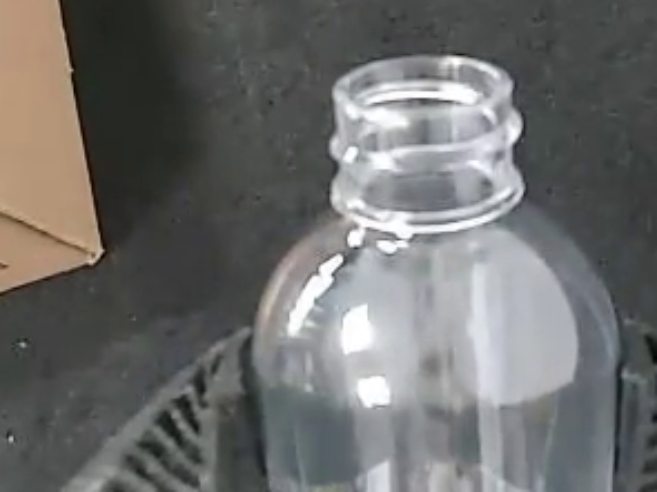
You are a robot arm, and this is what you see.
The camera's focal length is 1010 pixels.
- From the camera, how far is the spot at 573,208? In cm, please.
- approx. 21.6 cm
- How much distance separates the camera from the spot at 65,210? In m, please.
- approx. 0.232 m
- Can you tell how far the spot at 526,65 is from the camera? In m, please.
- approx. 0.227 m
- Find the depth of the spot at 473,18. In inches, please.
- approx. 9.2 in
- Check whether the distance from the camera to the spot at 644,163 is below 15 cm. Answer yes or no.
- no
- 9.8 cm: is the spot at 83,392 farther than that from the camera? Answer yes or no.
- yes
